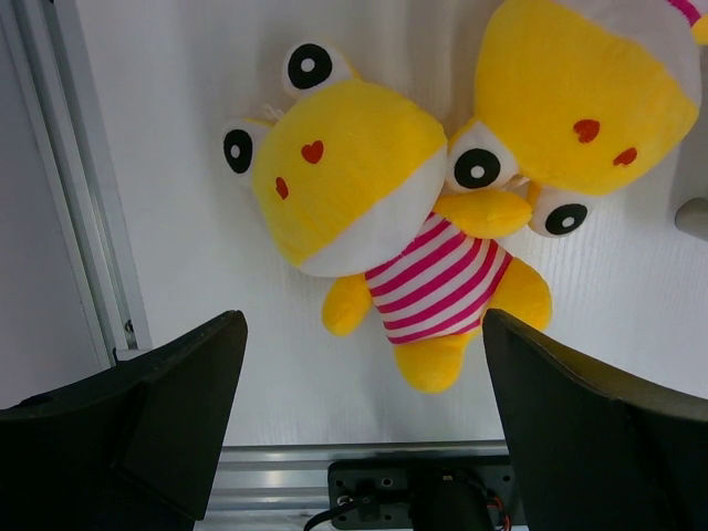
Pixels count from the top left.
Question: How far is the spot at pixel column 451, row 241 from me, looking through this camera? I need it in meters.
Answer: 0.232 meters

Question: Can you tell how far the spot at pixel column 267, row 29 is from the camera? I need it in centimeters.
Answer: 25.5 centimeters

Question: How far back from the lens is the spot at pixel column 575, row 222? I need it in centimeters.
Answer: 24.8 centimeters

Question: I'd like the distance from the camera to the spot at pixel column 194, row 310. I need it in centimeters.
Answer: 32.0 centimeters

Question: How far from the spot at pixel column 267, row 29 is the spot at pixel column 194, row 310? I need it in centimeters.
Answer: 19.8 centimeters

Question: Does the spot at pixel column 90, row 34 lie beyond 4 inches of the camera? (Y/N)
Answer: Y

